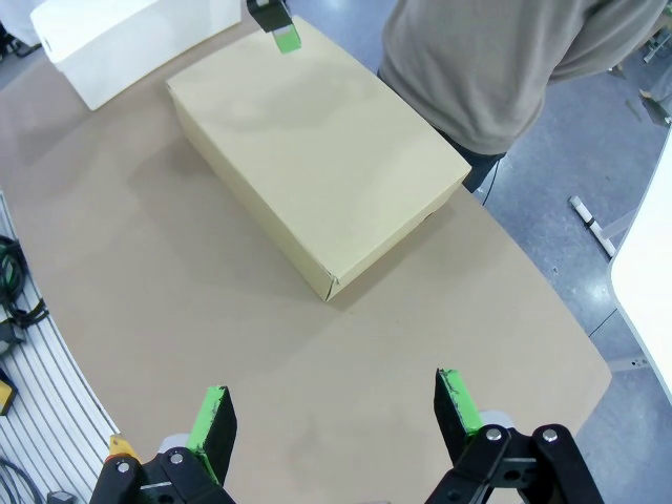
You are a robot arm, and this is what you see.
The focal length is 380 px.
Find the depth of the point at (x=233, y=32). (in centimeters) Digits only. 61.1
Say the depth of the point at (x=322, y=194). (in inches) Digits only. 15.4
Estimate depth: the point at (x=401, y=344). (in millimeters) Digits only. 476
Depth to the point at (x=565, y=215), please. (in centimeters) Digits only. 162.0
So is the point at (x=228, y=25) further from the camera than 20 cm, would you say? yes
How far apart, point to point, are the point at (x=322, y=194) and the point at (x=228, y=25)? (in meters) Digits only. 0.473
